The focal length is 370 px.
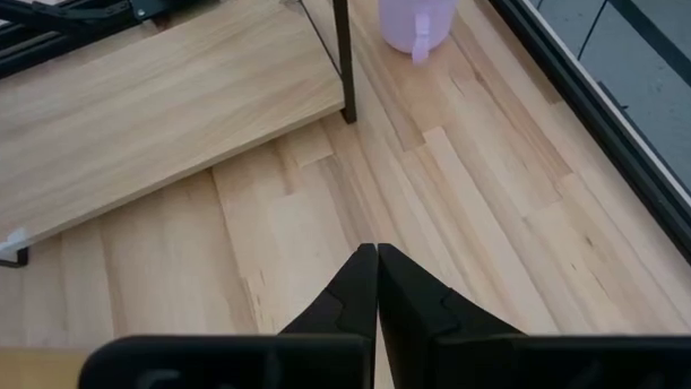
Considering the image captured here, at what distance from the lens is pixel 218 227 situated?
0.39 meters

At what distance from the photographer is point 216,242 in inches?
15.23

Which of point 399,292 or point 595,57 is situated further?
point 595,57

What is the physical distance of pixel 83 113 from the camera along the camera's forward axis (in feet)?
1.35

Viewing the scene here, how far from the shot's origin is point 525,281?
1.110 ft

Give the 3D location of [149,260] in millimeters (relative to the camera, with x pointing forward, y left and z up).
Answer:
(388, 208, -70)

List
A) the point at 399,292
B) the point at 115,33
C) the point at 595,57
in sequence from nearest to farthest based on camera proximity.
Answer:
the point at 399,292, the point at 115,33, the point at 595,57

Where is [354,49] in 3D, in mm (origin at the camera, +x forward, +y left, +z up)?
(456, -11, 180)

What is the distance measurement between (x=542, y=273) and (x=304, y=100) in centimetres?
28.6

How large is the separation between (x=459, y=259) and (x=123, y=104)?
1.306 feet

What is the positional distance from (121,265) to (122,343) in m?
0.42

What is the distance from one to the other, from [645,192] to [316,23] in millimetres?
413

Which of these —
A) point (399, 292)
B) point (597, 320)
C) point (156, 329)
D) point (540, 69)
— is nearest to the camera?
point (399, 292)

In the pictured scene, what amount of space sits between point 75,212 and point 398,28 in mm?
389

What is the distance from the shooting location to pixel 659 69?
1.34 m

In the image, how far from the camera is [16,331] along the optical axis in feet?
1.24

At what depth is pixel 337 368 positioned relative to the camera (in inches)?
1.41

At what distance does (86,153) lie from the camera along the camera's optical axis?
1.287 feet

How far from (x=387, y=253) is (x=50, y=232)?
0.41 meters

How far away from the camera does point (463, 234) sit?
0.36 meters

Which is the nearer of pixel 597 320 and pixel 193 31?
pixel 597 320

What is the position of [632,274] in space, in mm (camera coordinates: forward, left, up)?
(330, -260, -72)

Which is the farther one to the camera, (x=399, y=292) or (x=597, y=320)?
(x=597, y=320)
